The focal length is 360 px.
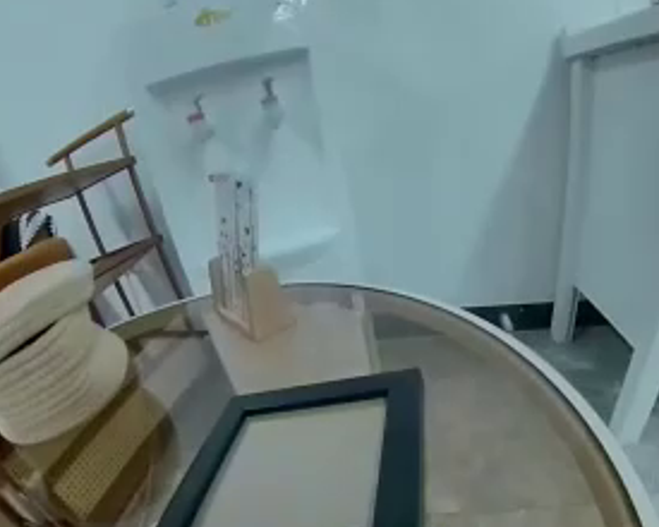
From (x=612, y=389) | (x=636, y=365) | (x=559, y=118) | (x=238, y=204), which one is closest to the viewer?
(x=238, y=204)

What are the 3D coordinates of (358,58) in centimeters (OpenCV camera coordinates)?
(5.4, -48.5, 83.8)

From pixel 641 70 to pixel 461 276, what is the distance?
2.114ft

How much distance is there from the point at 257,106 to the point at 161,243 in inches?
22.97

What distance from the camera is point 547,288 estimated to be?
907 mm

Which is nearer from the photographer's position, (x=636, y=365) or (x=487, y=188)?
(x=636, y=365)

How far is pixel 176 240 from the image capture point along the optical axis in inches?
23.60

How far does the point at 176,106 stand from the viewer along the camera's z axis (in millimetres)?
545

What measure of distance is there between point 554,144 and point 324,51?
588 mm

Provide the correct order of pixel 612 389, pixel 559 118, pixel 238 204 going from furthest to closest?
pixel 559 118 > pixel 612 389 > pixel 238 204

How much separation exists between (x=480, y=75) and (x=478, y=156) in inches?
7.60

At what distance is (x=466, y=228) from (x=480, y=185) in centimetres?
11.7

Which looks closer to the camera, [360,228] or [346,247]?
[346,247]

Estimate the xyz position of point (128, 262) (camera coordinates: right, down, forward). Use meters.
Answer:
(-0.490, -0.018, 0.864)

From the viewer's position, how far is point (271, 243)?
2.027 feet

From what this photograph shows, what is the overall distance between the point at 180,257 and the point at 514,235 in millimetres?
782

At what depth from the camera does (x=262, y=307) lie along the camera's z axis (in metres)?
0.310

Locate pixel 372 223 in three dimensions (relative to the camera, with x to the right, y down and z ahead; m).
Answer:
(0.112, -0.106, 0.967)

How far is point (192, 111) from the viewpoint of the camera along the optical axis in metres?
0.551

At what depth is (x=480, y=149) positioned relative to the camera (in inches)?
33.17

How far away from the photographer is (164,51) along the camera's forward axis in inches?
20.20

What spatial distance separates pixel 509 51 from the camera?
0.753 meters
